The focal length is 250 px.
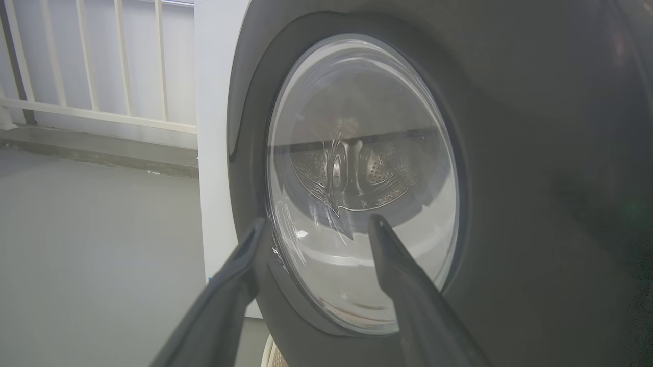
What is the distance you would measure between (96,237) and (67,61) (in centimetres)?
92.1

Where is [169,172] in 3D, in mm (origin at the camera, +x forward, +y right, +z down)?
(1219, -748, -34)

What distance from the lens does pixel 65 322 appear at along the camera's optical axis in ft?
1.70

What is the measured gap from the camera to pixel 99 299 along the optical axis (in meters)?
0.58

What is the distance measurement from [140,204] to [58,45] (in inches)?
33.76

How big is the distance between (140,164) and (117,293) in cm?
79.9

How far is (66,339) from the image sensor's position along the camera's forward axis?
1.600 ft

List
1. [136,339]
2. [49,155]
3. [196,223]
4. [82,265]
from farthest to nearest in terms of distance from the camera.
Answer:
1. [49,155]
2. [196,223]
3. [82,265]
4. [136,339]

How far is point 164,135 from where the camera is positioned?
130.4 centimetres

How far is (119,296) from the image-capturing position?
60.0cm

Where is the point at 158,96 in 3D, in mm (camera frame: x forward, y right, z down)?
(1157, -763, -385)

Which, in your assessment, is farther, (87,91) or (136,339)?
(87,91)

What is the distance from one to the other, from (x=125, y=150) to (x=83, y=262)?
2.509 ft

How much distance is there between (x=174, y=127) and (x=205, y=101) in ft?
3.25

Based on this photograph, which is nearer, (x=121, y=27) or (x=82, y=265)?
(x=82, y=265)

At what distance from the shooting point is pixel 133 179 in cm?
112.2

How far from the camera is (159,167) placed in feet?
3.99

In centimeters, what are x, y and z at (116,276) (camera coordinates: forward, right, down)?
(65.4, -54.7, 25.6)

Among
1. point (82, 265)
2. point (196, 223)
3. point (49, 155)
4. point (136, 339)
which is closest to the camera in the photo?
point (136, 339)

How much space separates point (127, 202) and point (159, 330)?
0.62 m

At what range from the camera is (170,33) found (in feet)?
3.43

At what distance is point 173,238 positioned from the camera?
821mm
